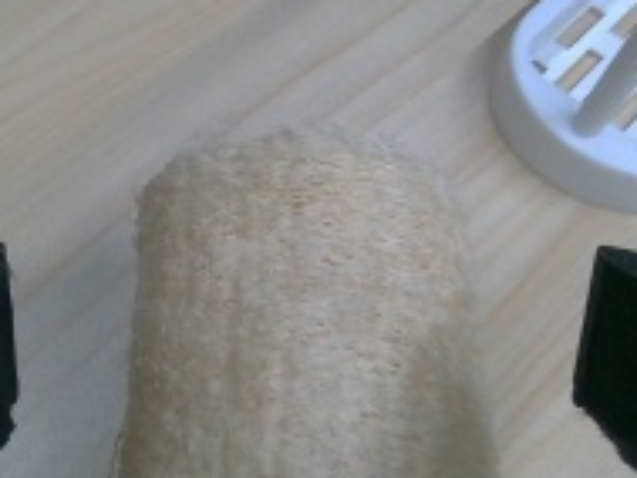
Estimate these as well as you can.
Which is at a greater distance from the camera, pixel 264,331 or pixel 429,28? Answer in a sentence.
I think pixel 429,28.
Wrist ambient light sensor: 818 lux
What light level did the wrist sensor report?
The wrist sensor reported 818 lux.
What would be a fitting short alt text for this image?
Robot gripper above a loofah on wood
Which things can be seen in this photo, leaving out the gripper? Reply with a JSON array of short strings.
["beige fibrous loofah-like object", "white slotted plastic object", "light wooden surface"]
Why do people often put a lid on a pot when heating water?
A lid keeps the heat in, so the water boils sooner.
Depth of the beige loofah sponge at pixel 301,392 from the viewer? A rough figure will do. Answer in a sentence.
That's 10 centimetres.
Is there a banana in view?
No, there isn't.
